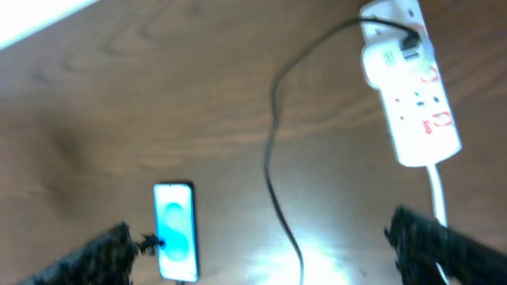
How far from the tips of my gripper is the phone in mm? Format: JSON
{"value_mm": 376}

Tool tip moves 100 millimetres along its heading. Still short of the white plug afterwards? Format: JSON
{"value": true}

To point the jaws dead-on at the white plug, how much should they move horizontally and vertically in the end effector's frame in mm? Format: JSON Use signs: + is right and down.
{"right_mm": 148, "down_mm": -35}

